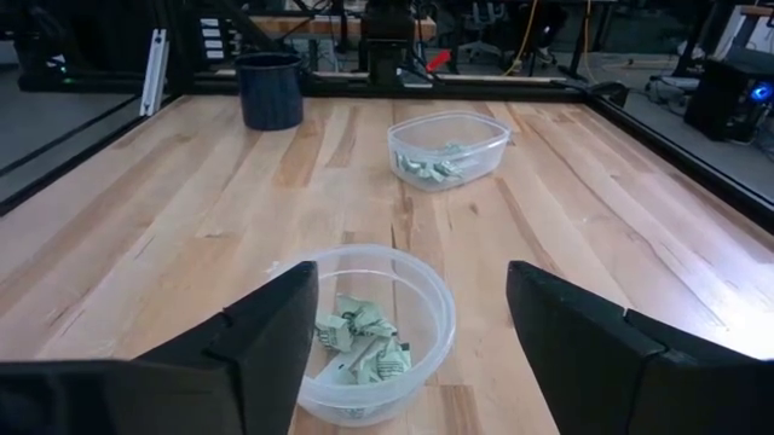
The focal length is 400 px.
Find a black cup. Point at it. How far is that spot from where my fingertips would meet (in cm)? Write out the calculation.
Where the fingertips would meet: at (421, 282), depth ≈ 10.9 cm
Black cup: at (269, 90), depth ≈ 52.7 cm
Ahead = object depth - fingertip depth = 52.7 - 10.9 = 41.8 cm
Right of the fingertips ≈ -16.3 cm
Down from the fingertips ≈ -18.7 cm
Distance = sqrt(ahead^2 + right^2 + down^2) = sqrt(41.8^2 + (-16.3)^2 + (-18.7)^2) = 48.6 cm
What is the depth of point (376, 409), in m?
0.209
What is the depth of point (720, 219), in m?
0.389
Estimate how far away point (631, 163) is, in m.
0.497
